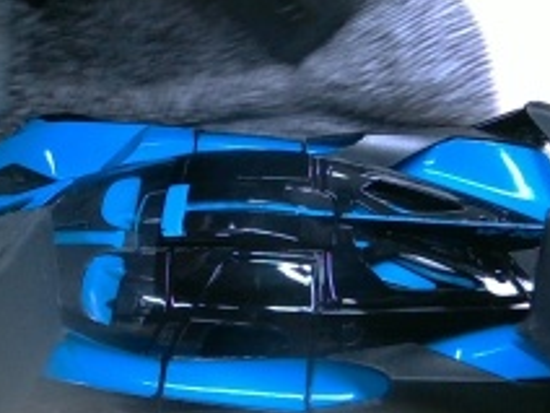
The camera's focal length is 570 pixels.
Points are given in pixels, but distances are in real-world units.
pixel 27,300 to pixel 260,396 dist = 40 mm
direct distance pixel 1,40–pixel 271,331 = 88 mm
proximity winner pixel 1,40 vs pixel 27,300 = pixel 27,300
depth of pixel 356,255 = 99 mm
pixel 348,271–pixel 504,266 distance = 29 mm
